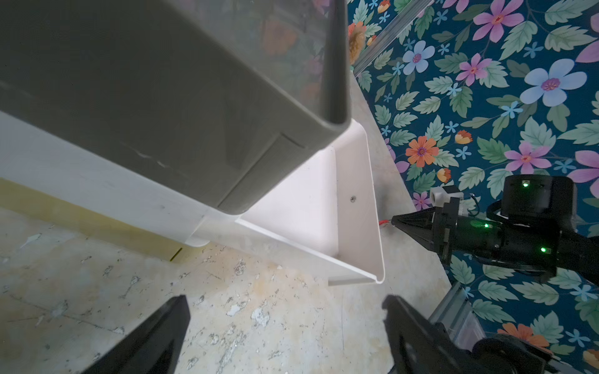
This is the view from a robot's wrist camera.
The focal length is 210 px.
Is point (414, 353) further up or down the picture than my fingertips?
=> down
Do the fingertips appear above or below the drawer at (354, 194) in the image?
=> below
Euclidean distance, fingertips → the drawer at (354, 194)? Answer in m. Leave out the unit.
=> 0.204
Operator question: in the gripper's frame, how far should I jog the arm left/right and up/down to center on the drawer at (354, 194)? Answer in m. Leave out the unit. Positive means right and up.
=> (0.085, -0.043)
